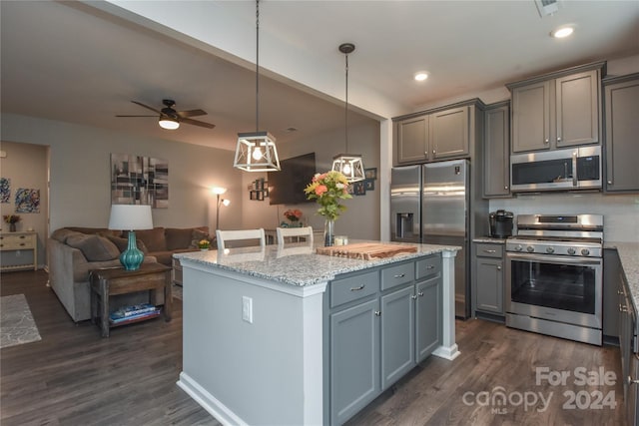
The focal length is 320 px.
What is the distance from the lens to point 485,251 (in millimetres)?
3486

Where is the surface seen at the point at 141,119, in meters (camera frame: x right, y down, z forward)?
(-2.86, -1.50, 5.14)

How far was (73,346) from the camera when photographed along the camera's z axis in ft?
9.18

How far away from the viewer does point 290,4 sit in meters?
2.37

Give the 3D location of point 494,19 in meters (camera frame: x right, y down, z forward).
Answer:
(1.39, -1.54, 2.55)

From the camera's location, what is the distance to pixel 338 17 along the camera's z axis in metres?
2.53

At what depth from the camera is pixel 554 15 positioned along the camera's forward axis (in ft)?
8.17

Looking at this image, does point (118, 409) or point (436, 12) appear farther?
point (436, 12)

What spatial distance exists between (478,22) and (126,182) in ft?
19.8

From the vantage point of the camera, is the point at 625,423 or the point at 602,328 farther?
the point at 602,328

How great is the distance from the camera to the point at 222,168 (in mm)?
7457

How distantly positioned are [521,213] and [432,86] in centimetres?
183

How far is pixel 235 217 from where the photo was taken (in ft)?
25.5

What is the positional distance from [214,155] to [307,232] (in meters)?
4.87

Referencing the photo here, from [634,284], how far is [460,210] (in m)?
2.19

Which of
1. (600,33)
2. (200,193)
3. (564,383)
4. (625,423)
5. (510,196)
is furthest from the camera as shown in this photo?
(200,193)

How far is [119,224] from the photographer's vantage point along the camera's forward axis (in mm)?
3156

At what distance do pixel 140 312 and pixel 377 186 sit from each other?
363 centimetres

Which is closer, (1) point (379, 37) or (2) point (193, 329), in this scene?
(2) point (193, 329)

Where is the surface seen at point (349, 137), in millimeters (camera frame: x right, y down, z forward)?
(520, -1296, 5480)

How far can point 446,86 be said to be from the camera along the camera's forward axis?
3.89 metres

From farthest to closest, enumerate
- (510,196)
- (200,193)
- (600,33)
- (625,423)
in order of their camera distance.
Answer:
(200,193) > (510,196) > (600,33) > (625,423)

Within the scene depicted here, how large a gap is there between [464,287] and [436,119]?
1.99 m
